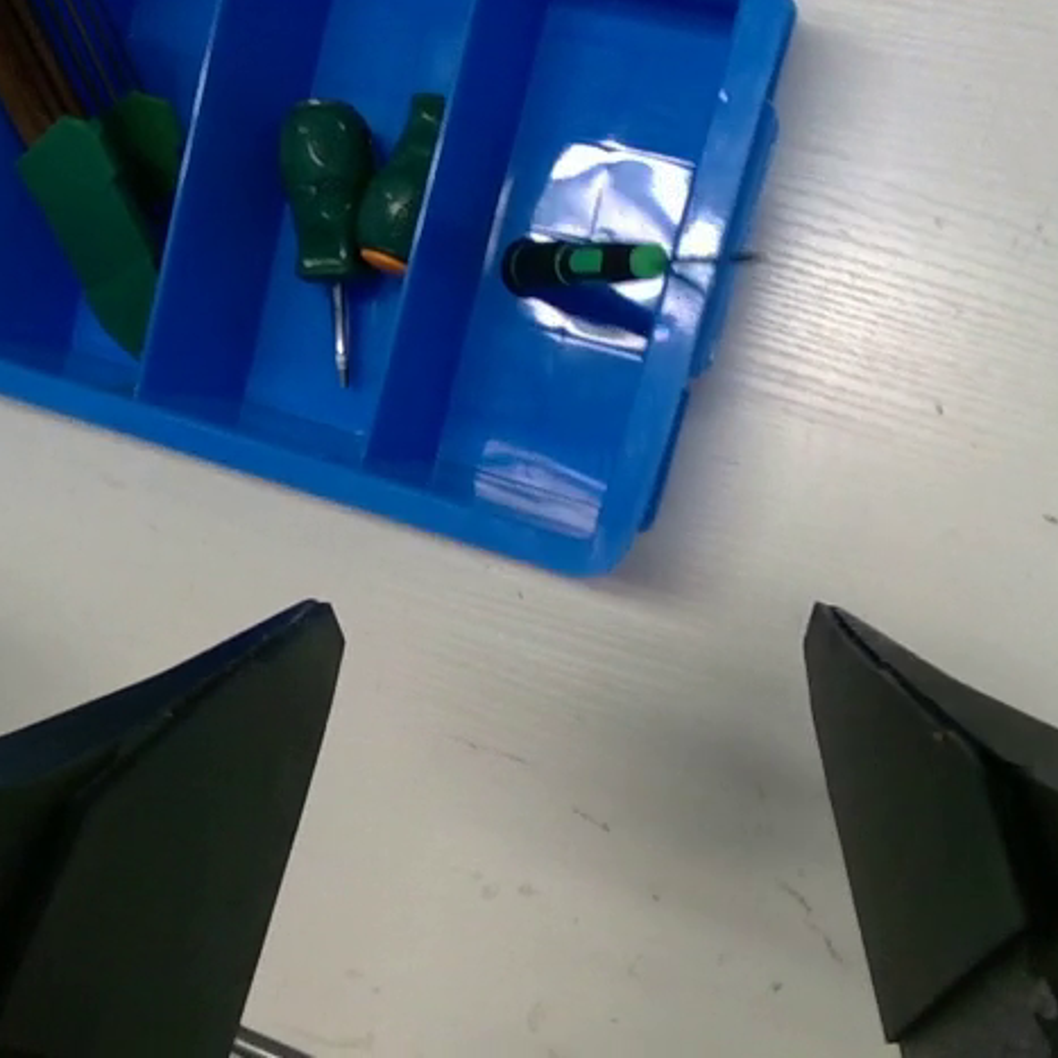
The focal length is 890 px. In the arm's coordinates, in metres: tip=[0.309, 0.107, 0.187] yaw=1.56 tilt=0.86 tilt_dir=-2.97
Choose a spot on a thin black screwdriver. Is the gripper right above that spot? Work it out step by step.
Thin black screwdriver: at (587, 263)
Where the gripper would land: (690, 550)
Offset right in the image: about -0.022 m
Offset up in the image: about 0.085 m
Image right, in the arm's axes = (cos(yaw), sin(yaw)) = (cos(1.56), sin(1.56)) = (0.011, 1.000)
Image up, in the arm's axes = (-sin(yaw), cos(yaw)) = (-1.000, 0.011)
Move = offset right * image right + offset up * image up = -0.022 * (0.011, 1.000) + 0.085 * (-1.000, 0.011) = (-0.085, -0.021) m
Goal = tip + move = (0.309, 0.107) + (-0.085, -0.021) = (0.224, 0.086) m
Distance to move = sqrt((-0.085)^2 + (-0.021)^2) = 0.088 m
Lined up (within 0.02 m)? 0.088 >= 0.02, so no
